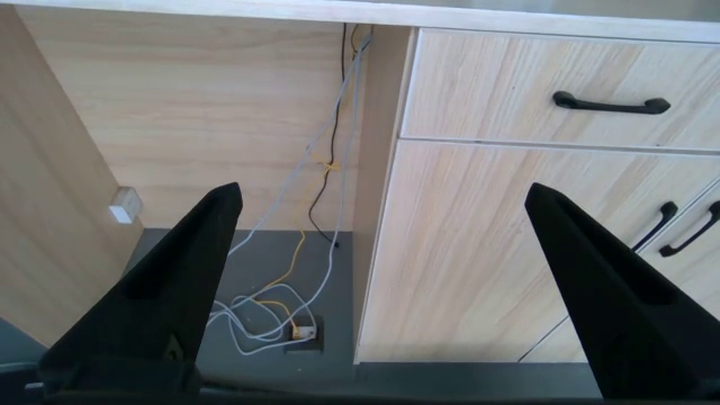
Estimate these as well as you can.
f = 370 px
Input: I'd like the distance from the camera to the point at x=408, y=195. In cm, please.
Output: 51.2 cm
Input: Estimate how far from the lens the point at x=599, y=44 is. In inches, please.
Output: 13.8 in
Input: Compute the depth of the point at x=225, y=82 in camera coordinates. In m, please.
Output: 0.939 m
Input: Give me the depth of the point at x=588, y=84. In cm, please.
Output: 38.4 cm
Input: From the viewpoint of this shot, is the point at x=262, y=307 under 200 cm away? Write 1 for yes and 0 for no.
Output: 1
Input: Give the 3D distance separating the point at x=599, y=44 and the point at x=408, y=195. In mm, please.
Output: 260 mm
